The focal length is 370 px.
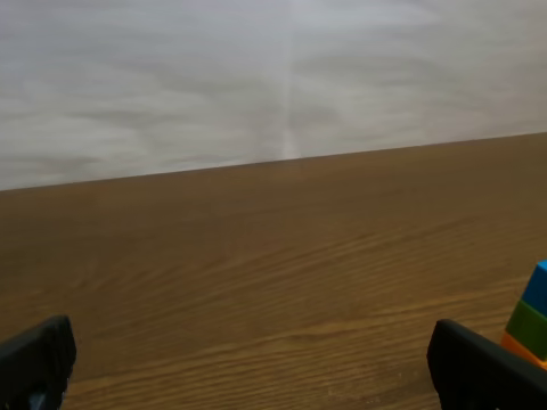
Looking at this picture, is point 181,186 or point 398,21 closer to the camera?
point 181,186

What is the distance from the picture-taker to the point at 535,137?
2.792 feet

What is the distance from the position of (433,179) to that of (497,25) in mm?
327

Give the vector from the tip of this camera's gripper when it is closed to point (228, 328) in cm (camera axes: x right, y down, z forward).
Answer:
(-3.5, 7.6, 23.7)

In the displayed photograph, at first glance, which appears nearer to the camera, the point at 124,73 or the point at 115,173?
the point at 124,73

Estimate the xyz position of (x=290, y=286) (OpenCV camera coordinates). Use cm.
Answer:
(1.6, 8.5, 38.7)

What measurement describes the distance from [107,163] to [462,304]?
1.754 feet

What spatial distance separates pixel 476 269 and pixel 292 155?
0.369 meters

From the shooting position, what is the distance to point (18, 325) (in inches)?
12.69

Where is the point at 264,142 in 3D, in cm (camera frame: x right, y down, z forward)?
(-1.7, -11.2, 66.6)

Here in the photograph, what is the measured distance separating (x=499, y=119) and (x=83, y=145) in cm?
82.6

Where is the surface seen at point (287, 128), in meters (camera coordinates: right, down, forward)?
(0.024, -0.138, 0.665)

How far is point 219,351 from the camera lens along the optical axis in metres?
0.311

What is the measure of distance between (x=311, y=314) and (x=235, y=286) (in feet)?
0.274

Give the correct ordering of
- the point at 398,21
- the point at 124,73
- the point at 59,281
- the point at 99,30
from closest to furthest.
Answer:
the point at 59,281 → the point at 99,30 → the point at 124,73 → the point at 398,21

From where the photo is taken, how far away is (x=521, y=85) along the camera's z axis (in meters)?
0.793

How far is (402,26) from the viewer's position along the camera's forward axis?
64.5cm

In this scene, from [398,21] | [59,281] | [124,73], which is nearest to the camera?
[59,281]

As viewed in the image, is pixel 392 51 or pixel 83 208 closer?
pixel 83 208

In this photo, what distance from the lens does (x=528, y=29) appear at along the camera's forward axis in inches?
28.71

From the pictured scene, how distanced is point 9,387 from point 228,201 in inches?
18.75

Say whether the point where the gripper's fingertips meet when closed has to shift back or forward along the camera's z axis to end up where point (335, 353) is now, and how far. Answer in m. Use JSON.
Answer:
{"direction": "forward", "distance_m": 0.220}

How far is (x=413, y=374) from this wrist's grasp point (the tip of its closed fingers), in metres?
0.257

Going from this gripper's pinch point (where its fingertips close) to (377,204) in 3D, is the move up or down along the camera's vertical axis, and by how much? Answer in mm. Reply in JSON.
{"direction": "up", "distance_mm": 37}

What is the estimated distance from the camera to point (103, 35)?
50.5cm

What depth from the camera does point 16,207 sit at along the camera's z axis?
50.7 cm

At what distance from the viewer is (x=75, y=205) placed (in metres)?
0.520
